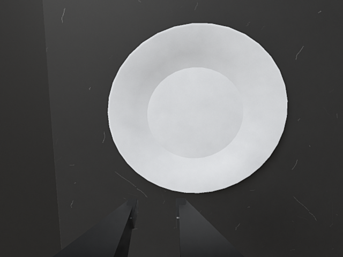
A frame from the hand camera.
What distance is the plate at column 197, row 107 from the camera at? Report lengths in millimeters.
=> 305mm
Does the spot at pixel column 27, row 207 or the spot at pixel column 342, row 186 sit farther from the camera?
=> the spot at pixel column 27, row 207
What is the distance between the camera and the spot at pixel column 233, row 243? Report lengths in millimeters.
=> 410mm
